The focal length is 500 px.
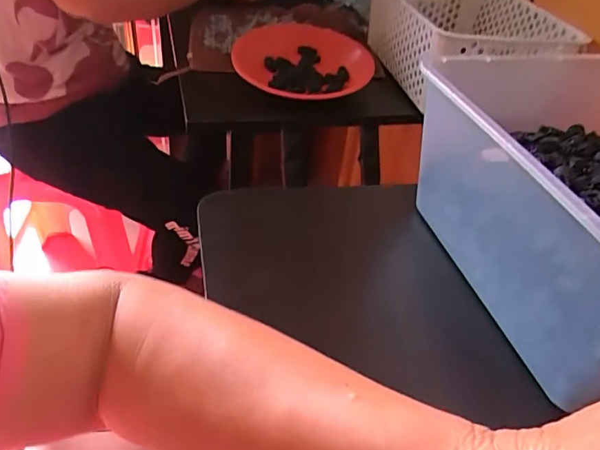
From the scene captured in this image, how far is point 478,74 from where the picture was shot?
1.773 feet

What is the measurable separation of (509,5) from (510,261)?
1.937ft

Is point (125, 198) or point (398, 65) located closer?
point (398, 65)

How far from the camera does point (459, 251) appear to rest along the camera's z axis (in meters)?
0.450

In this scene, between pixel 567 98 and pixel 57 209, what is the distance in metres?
1.256

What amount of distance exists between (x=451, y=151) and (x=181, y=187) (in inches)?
31.34

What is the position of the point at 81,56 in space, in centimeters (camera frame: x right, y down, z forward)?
(-42.6, -32.8, 95.7)

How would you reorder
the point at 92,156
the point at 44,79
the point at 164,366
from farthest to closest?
1. the point at 92,156
2. the point at 44,79
3. the point at 164,366

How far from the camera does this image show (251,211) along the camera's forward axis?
533 mm

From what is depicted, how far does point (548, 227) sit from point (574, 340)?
0.072 metres

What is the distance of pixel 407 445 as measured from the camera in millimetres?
191

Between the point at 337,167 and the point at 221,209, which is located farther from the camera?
the point at 337,167

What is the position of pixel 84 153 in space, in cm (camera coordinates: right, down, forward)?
(-47.7, -15.9, 108.3)

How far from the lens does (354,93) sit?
0.670 m

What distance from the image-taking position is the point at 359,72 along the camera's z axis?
2.416ft

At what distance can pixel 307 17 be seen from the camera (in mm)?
954

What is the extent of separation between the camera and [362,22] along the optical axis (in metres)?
0.962

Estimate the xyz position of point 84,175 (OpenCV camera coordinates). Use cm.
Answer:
(-49.6, -11.4, 112.4)

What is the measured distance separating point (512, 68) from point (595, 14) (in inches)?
13.06

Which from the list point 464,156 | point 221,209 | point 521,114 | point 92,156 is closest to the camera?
point 464,156

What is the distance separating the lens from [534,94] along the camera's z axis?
0.569 meters

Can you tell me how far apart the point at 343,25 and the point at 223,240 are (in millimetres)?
569

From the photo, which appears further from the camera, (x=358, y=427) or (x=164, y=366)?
(x=164, y=366)
